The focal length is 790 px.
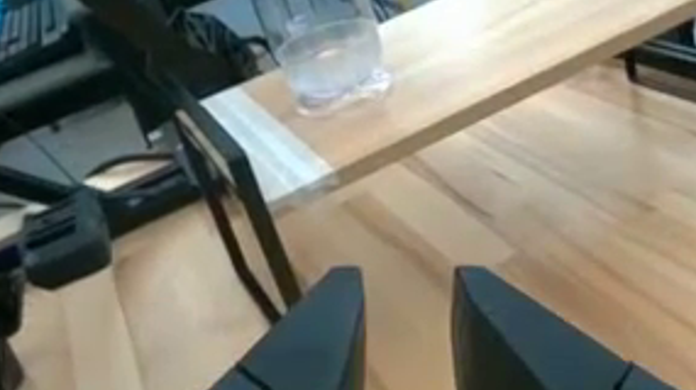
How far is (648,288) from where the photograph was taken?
49.6 cm

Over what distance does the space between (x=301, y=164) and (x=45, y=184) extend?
370mm

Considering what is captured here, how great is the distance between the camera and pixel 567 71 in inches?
18.42

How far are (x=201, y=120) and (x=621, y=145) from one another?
0.36 meters

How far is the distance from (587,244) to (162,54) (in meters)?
0.38

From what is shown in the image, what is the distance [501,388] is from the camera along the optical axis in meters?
0.09

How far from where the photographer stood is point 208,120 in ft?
1.54

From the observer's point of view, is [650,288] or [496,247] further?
[496,247]

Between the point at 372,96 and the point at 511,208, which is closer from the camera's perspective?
the point at 372,96

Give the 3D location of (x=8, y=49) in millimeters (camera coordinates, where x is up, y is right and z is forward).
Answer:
(218, -508, 1172)

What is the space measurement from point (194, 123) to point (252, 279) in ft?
0.60

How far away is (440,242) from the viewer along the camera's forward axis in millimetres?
606

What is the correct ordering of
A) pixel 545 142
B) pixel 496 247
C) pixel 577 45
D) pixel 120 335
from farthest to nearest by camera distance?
pixel 545 142
pixel 120 335
pixel 496 247
pixel 577 45

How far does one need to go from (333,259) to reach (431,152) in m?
0.17

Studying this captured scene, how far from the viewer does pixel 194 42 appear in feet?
2.29

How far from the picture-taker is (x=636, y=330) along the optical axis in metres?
0.47

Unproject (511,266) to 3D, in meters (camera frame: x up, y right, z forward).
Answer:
(-0.050, 0.114, 0.556)

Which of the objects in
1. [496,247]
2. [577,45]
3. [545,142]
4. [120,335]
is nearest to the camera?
[577,45]

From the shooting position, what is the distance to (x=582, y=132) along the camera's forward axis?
683 millimetres

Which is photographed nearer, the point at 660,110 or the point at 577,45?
the point at 577,45

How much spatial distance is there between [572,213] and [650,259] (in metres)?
0.08

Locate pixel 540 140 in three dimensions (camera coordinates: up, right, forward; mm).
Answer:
(49, 170, 697)

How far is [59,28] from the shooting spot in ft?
3.85
